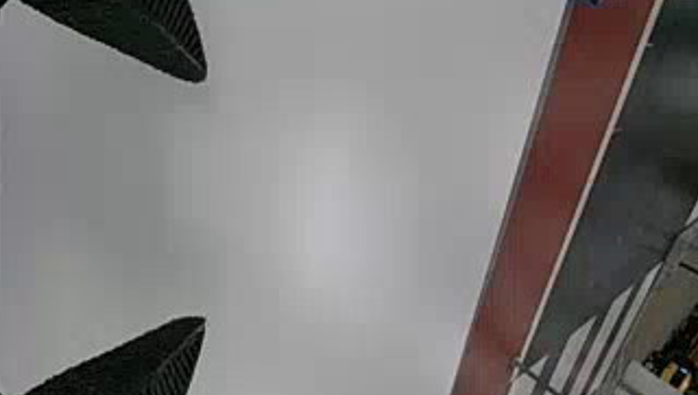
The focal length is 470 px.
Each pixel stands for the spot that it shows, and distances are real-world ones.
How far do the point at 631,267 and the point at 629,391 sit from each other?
3.02 m

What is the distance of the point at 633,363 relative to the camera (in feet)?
21.27

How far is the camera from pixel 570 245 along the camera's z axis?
10.272 feet

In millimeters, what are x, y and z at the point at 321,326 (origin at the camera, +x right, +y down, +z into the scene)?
(-22, 110, 408)

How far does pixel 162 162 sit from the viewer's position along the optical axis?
26.0cm

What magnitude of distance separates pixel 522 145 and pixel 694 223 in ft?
21.92

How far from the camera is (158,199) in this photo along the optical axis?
10.51 inches

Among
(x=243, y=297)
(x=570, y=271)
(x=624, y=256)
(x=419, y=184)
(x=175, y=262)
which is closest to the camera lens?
(x=175, y=262)

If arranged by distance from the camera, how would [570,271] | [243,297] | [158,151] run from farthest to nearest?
[570,271], [243,297], [158,151]

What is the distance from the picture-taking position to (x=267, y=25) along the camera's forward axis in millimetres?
260

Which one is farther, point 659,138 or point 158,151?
point 659,138

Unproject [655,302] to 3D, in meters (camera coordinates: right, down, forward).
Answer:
(4.158, 1.424, 6.009)

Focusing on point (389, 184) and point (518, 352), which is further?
point (518, 352)

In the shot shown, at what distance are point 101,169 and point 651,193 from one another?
4.58m

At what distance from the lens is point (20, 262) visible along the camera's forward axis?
0.784 feet

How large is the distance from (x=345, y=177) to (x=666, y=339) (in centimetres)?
1002.9

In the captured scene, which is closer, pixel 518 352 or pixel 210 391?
pixel 210 391

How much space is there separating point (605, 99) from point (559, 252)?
3.453 ft

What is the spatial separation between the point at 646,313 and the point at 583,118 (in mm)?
4818

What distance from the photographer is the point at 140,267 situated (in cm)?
27.9

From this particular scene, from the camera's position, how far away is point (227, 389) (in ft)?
1.21

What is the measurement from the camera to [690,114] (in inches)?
144.62

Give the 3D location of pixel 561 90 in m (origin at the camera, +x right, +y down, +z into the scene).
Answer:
(1.036, -0.521, 2.209)
